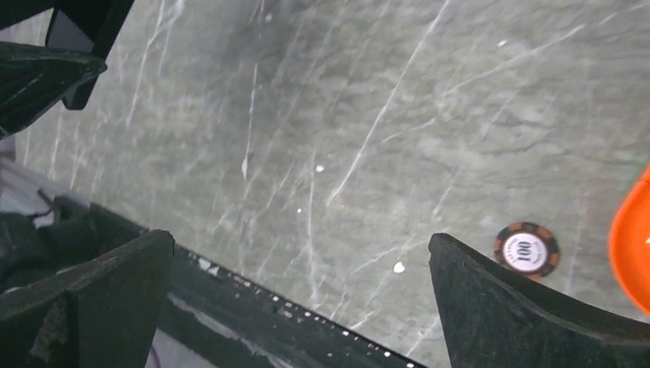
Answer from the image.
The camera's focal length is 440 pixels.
**Distance, the spot at pixel (599, 236) to the spot at pixel (562, 259) (centimeters)? Just the number.**
2.7

**Distance, the spot at pixel (332, 291) to the spot at pixel (192, 230) (centimeters)? Just the number.**
18.6

**Distance, the spot at pixel (25, 225) to the spot at pixel (596, 203) (centimeters)? Just the number.**
57.0

**whats closer to the camera the spot at pixel (596, 203) or the spot at pixel (192, 230)**
spot at pixel (596, 203)

